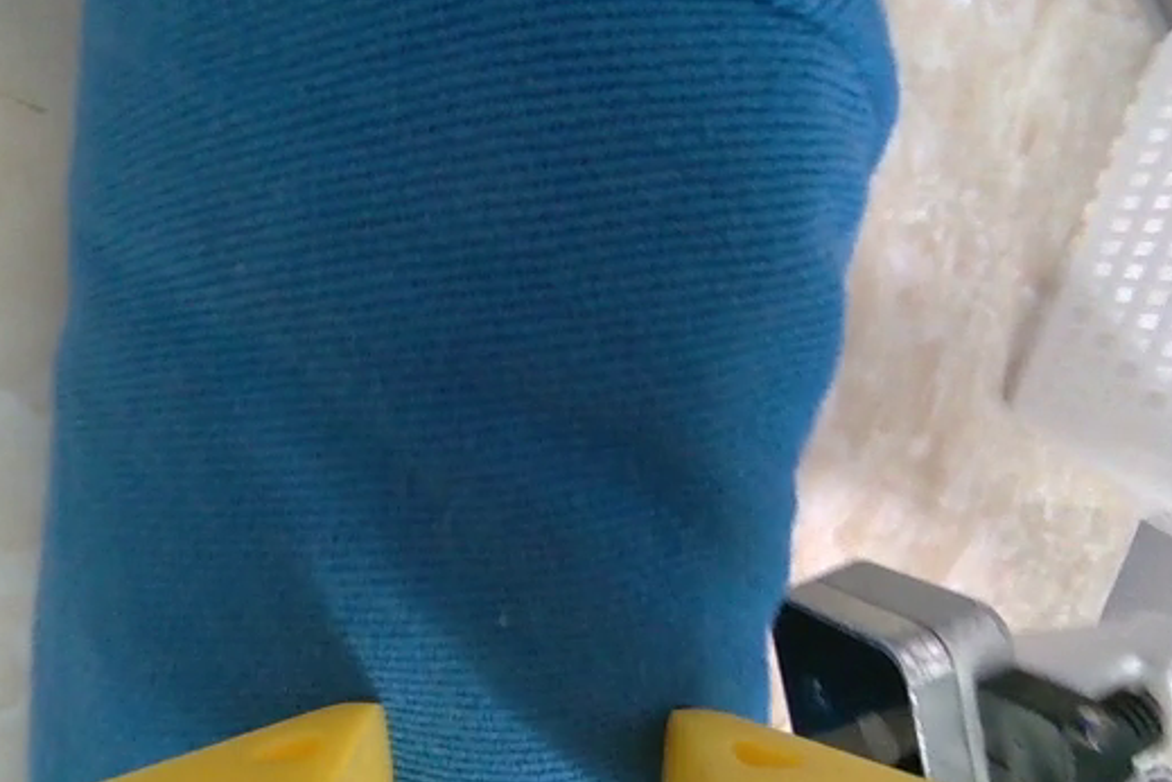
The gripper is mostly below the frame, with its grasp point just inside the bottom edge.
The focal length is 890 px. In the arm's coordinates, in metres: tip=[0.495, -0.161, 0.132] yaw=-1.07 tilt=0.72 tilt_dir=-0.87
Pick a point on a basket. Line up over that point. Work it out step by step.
Basket: pixel (1141, 369)
Spot straight below the gripper: (530, 747)
Offset right in the image ≈ 0.360 m
Offset up in the image ≈ -0.029 m (measured in the arm's xy plane; from this camera angle, the point appears above the landing spot)
Image right, in the arm's axes = (cos(yaw), sin(yaw)) = (cos(-1.07), sin(-1.07)) = (0.480, -0.877)
Image up, in the arm's axes = (-sin(yaw), cos(yaw)) = (0.877, 0.480)
Move = offset right * image right + offset up * image up = 0.360 * (0.480, -0.877) + (-0.029) * (0.877, 0.480) = (0.147, -0.330) m
Target = tip + move = (0.495, -0.161) + (0.147, -0.330) = (0.642, -0.491) m
Distance to move = sqrt(0.147^2 + (-0.330)^2) = 0.361 m
Lined up before moving (within 0.02 m)? 0.361 >= 0.02, so no
